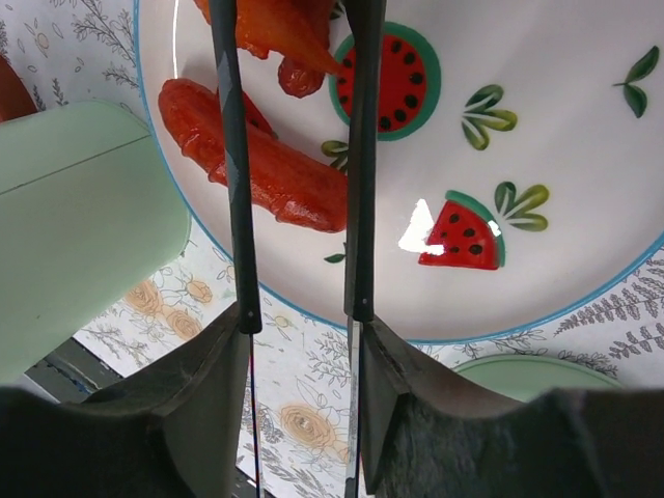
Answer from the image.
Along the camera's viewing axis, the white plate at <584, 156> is 152 mm out.
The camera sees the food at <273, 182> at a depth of 174 mm.
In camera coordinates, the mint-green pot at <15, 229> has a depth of 159 mm.
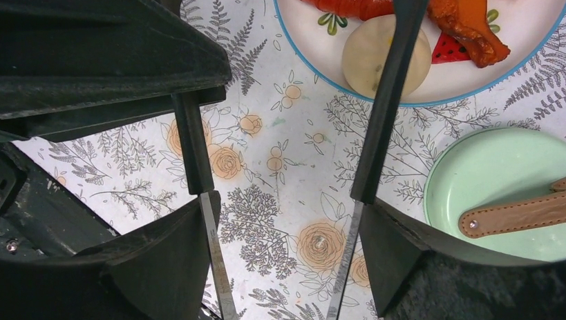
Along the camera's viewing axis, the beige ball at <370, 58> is 189 mm out.
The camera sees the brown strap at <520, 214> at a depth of 185 mm.
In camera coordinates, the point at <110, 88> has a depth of 92 mm.
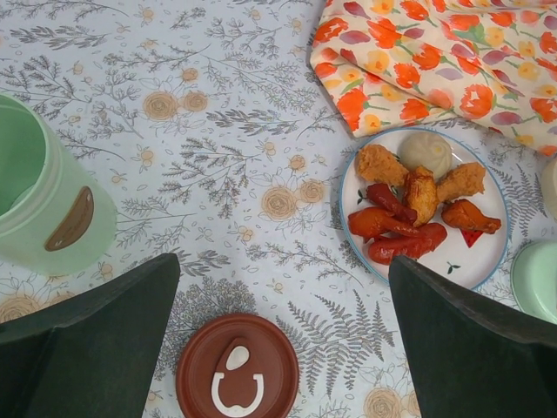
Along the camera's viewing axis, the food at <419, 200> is 409 mm out.
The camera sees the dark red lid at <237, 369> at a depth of 345 mm.
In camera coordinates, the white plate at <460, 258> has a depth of 420 mm.
